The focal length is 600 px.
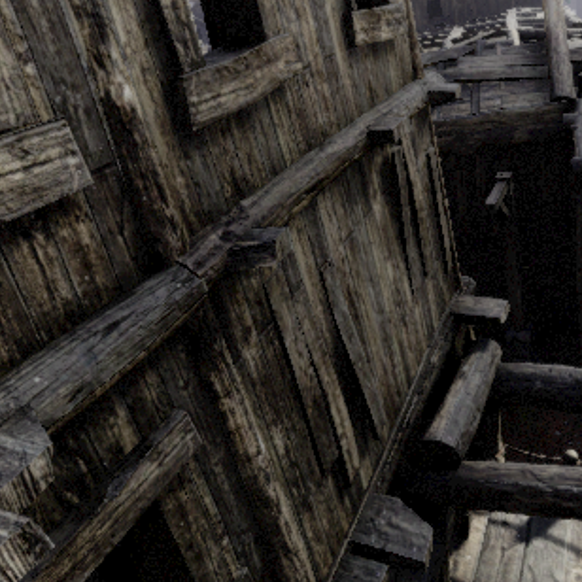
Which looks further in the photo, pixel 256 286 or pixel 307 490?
pixel 307 490

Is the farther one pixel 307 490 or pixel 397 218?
pixel 397 218

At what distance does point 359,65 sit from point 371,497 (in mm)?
3744

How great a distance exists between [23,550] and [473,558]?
726cm

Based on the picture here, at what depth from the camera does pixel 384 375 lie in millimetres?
5676

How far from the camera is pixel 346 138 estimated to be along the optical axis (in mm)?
4831

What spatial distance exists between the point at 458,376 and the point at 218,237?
4.05 metres

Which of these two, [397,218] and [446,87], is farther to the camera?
[446,87]

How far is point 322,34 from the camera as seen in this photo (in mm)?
4632

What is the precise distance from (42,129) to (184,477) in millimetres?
1896

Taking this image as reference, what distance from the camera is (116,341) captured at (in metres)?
2.85

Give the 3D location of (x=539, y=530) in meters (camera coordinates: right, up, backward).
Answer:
(3.36, -3.14, -8.36)

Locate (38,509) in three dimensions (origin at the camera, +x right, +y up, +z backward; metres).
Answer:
(-1.03, -0.88, -2.73)

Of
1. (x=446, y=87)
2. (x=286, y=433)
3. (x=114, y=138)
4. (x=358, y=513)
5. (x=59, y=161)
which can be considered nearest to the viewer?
(x=59, y=161)

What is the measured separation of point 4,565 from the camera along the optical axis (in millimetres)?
1849

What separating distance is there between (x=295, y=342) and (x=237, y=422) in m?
0.74

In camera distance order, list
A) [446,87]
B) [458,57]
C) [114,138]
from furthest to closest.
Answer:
[458,57], [446,87], [114,138]

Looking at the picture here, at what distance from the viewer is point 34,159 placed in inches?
99.0

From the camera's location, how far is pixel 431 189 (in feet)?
22.7

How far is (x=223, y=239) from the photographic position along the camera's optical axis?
11.5ft

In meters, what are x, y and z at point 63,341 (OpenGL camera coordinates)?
(-0.97, -0.19, -2.72)

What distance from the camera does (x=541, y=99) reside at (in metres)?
12.6

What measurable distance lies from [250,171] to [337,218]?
3.74ft
